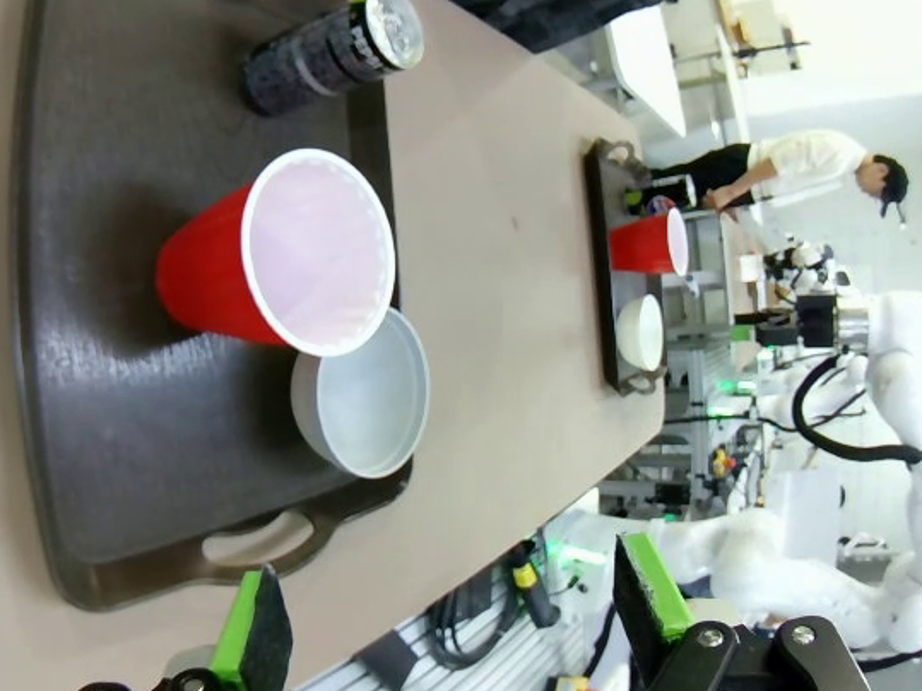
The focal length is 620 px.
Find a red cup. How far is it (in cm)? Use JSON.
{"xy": [279, 271], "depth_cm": 34.9}
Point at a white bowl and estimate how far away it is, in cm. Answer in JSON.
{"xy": [365, 395], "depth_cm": 44.7}
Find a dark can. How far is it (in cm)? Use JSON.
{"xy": [330, 55], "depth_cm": 36.6}
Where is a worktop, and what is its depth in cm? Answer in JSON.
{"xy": [507, 264], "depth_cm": 68.3}
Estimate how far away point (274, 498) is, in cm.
41.2
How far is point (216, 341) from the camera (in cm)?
38.3
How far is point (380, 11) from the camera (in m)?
0.353
